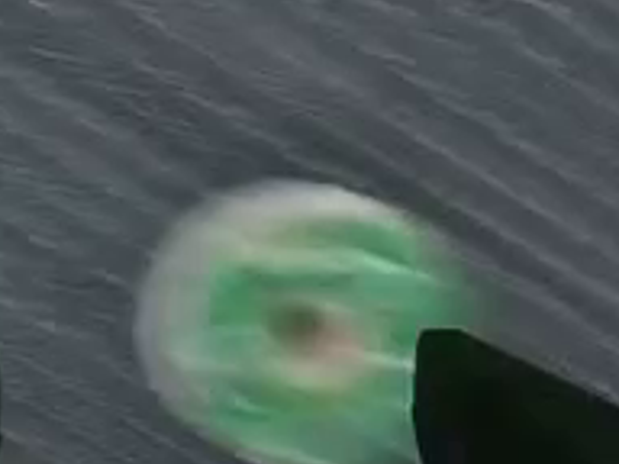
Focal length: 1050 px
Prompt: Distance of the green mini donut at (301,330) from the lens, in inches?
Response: 6.9 in.

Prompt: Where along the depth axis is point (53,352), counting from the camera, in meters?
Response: 0.187 m.

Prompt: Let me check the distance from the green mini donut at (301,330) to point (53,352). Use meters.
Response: 0.046 m.

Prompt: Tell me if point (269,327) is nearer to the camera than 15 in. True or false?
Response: True.

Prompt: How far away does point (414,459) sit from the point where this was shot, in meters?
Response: 0.187 m.

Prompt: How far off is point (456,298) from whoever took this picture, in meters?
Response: 0.192 m.

